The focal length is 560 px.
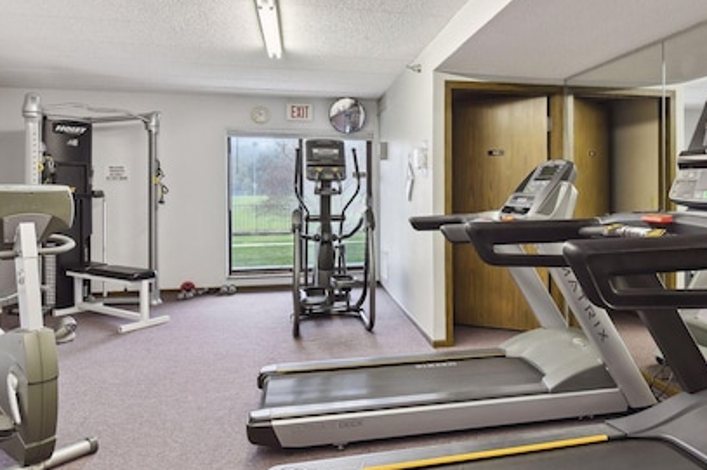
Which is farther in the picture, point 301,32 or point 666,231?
point 301,32

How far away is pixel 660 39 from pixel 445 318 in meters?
2.45

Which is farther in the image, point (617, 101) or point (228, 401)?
point (617, 101)

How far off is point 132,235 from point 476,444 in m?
5.27

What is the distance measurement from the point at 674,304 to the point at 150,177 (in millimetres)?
5619

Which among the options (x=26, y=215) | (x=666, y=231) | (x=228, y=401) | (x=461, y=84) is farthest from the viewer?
(x=461, y=84)

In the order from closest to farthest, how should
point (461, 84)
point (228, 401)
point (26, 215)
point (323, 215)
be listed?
1. point (26, 215)
2. point (228, 401)
3. point (461, 84)
4. point (323, 215)

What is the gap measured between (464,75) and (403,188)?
1433mm

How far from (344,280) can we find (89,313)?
252 centimetres

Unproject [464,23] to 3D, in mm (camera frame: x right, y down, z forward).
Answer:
(672, -1278, 3232)

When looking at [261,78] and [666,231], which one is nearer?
[666,231]

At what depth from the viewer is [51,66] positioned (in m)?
5.21

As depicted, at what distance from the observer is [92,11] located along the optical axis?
142 inches

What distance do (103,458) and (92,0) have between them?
8.18 ft

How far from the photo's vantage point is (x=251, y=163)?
272 inches

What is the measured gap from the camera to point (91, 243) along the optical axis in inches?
242

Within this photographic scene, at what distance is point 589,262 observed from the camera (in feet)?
3.88

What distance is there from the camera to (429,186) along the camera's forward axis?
168 inches

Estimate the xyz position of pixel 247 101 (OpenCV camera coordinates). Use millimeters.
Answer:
(-1198, -1559, 6571)

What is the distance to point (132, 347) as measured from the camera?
454cm

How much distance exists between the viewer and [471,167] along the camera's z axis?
4802 millimetres

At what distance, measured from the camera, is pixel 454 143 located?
4878 millimetres

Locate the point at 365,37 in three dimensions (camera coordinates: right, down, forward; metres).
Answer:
(0.10, -1.43, 3.95)
